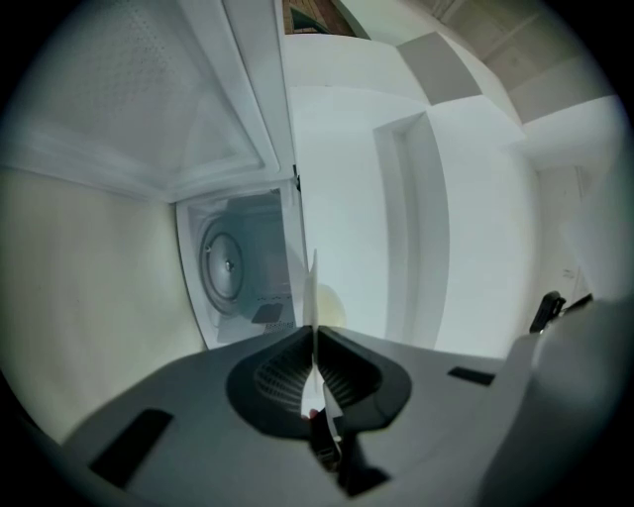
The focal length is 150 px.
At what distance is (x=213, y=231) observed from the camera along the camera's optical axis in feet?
0.97

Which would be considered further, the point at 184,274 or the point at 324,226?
the point at 324,226

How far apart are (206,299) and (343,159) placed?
60.0 cm

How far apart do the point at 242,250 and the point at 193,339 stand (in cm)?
28.3

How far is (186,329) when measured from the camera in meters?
0.23

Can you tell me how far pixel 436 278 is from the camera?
466 millimetres

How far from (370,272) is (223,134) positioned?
0.57m

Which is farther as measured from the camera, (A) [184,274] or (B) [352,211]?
(B) [352,211]

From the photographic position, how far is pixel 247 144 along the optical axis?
130 millimetres

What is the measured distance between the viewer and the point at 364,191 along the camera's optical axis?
519 mm

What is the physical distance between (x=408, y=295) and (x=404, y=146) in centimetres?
65.3

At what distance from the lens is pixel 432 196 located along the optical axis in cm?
44.5

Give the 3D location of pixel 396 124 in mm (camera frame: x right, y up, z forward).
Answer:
(316, 511, 441)

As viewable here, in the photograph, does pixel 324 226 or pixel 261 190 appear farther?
pixel 324 226

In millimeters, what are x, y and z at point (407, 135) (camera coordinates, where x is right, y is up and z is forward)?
(386, 504, 482)

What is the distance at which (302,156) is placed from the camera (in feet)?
1.60

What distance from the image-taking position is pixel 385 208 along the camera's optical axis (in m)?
0.53
